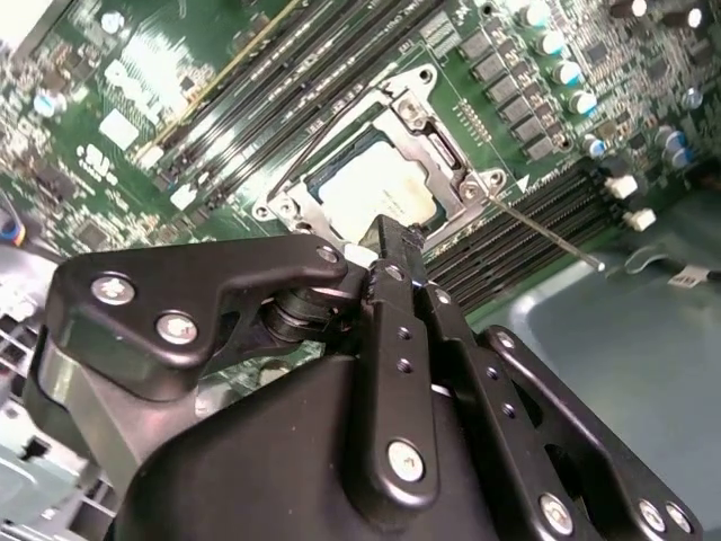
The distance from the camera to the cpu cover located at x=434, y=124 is 19 centimeters.
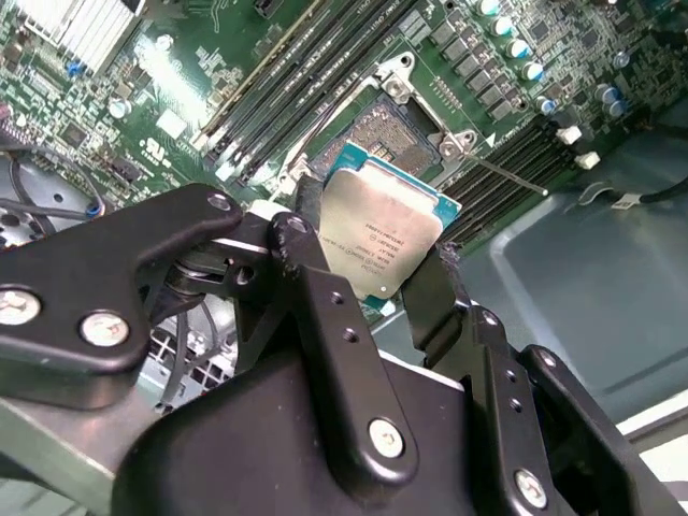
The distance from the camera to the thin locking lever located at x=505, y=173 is 24 centimeters.
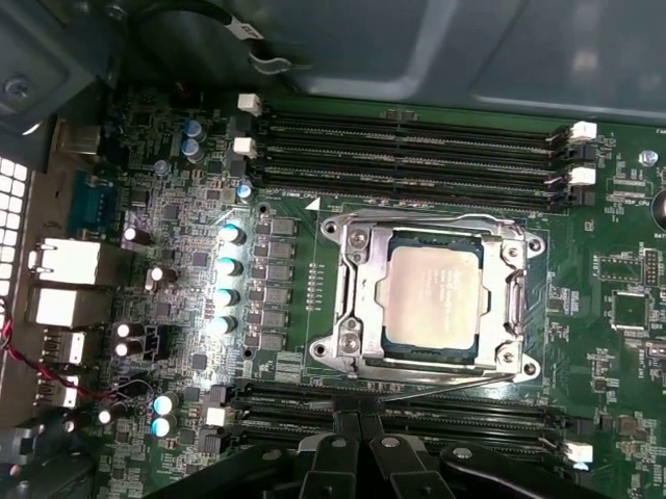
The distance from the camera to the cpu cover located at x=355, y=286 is 18 centimeters.
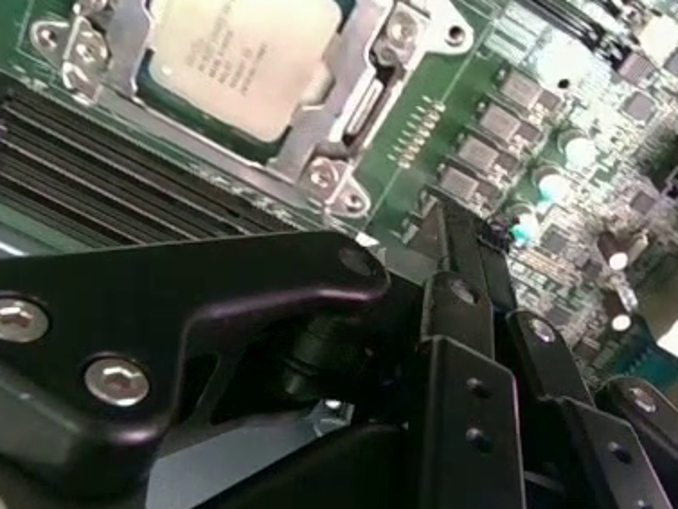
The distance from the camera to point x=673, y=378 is 21 centimeters.
